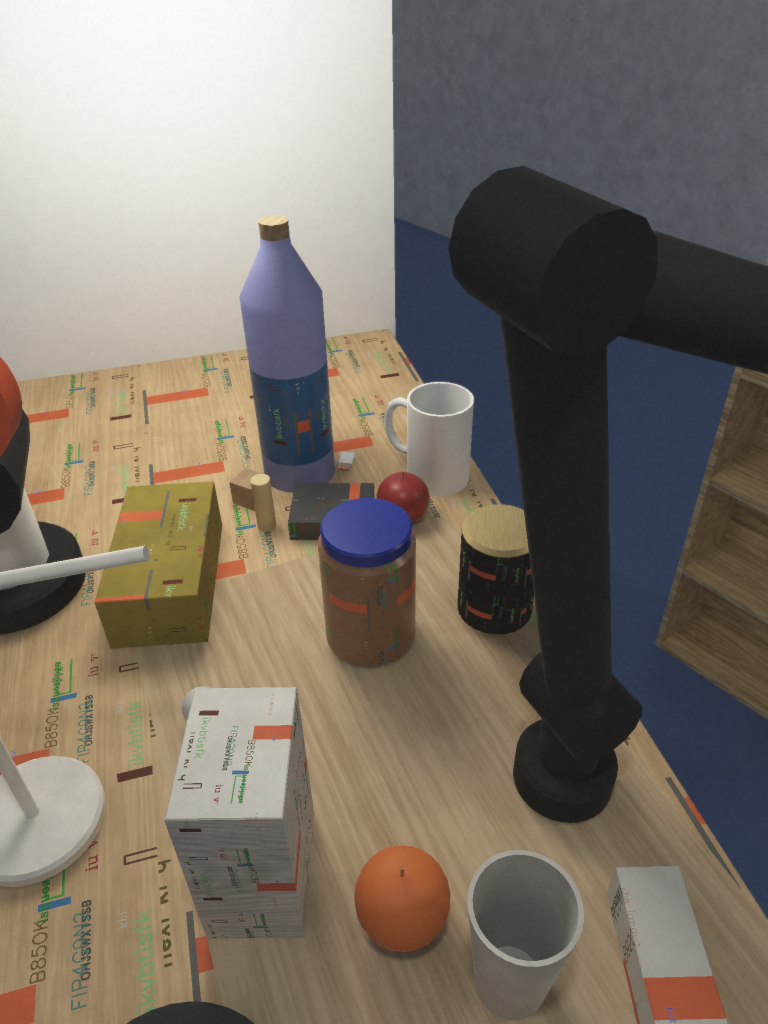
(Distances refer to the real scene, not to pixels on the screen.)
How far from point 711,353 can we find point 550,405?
78 mm

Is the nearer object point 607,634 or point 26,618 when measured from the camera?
point 607,634

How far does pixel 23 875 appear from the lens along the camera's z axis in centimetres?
58.2

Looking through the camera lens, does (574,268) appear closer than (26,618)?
Yes

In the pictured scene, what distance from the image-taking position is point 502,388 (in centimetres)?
298.0

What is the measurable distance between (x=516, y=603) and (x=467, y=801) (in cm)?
19.1

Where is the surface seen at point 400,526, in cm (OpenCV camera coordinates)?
(1.4, 1.3, 68.4)

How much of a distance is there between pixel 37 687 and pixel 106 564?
13.63 inches

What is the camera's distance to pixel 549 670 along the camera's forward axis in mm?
536

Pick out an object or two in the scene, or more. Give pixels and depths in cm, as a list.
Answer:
- box (244,812): 46.1 cm
- jar (368,580): 66.8 cm

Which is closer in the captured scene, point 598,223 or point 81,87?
point 598,223

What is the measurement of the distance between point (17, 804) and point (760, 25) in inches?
123.82

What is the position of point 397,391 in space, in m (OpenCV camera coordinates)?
(0.019, -0.173, 1.138)

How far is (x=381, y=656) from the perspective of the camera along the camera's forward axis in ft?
2.398

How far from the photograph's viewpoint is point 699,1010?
18.92 inches

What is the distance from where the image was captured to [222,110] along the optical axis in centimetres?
103.7

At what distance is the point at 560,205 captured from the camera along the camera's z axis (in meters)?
0.308

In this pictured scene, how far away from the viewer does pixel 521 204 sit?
32.0 cm
